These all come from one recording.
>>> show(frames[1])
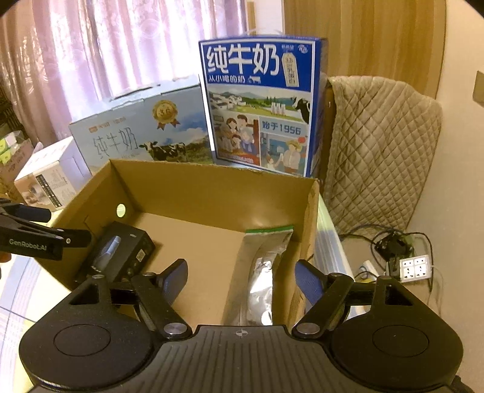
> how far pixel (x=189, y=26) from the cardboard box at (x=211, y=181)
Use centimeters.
115.5 cm
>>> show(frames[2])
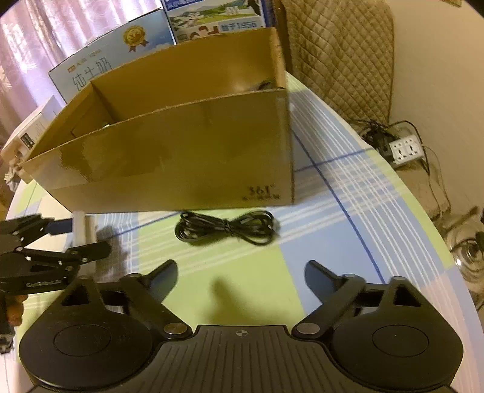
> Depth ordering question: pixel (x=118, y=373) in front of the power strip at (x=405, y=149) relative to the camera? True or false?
true
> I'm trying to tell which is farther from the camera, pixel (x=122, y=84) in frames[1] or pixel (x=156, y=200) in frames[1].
pixel (x=122, y=84) in frames[1]
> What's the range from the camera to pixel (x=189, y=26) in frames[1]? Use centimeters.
90.8 cm
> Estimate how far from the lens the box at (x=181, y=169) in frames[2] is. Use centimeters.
18.8 cm
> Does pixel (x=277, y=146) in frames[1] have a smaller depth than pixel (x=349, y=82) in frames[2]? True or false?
true
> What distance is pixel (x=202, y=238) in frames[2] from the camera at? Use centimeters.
21.9 cm
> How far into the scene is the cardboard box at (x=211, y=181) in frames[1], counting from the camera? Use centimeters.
30.8 cm
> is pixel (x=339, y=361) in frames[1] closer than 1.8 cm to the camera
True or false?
false
